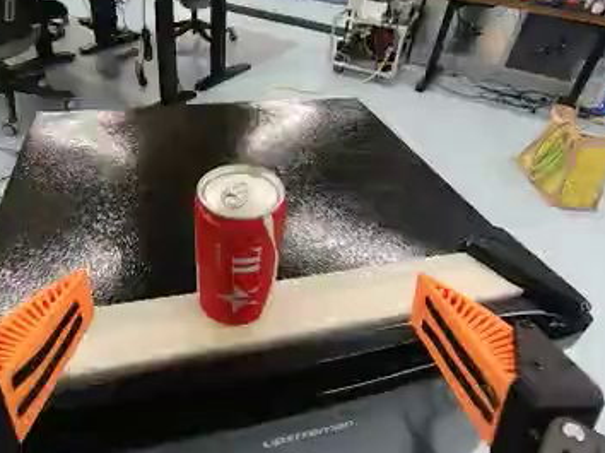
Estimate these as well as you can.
Quick one: is the red drink can under 2 centimetres wide? Answer yes or no.
No
Range to the red drink can?
Roughly 24.5 centimetres.
Work out how long the red drink can is.
It comes to about 11.1 centimetres.
